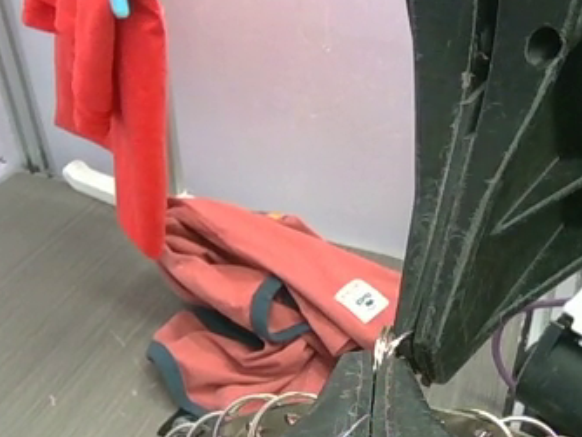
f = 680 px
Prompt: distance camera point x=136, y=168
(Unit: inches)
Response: I'd say 23.5 in.

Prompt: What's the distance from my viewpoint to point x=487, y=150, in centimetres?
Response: Its depth is about 15.6 cm.

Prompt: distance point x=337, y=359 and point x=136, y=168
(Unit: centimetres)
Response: ~24.5 cm

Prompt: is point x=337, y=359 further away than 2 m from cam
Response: nope

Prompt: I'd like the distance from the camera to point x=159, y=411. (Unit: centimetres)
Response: About 61.8 cm from the camera.

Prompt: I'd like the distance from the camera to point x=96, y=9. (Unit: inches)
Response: Approximately 19.8 in.

